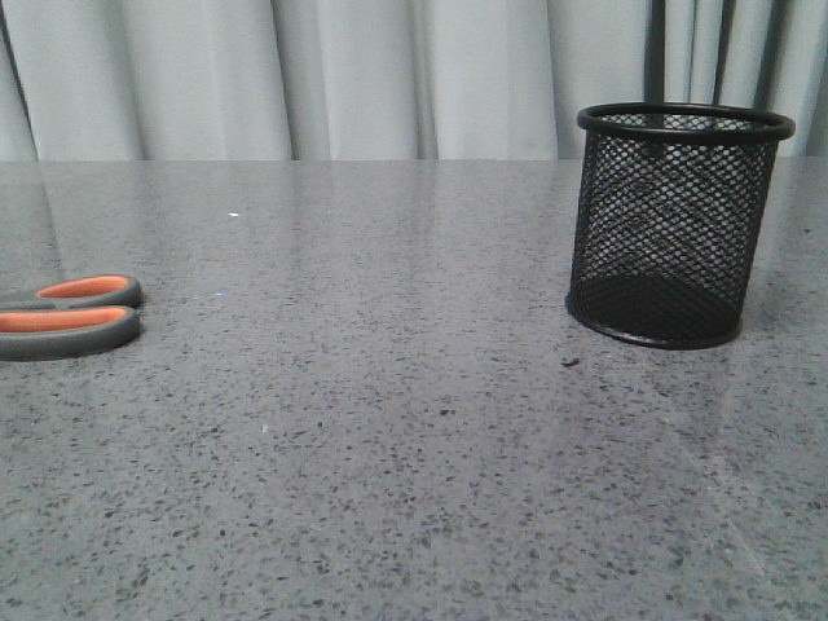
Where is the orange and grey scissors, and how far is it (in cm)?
(83, 316), 30.2 cm
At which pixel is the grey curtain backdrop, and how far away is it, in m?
(113, 79), 0.643 m
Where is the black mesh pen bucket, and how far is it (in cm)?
(673, 196), 26.2 cm
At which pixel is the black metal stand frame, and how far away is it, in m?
(774, 49), 0.707 m
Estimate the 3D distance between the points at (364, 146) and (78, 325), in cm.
42.3
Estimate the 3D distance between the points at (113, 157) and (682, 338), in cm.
60.8
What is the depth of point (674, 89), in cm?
66.0
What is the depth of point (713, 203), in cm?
26.0
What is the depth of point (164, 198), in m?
0.72
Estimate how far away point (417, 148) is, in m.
0.69
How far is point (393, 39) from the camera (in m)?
0.64
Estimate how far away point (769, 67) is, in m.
0.71
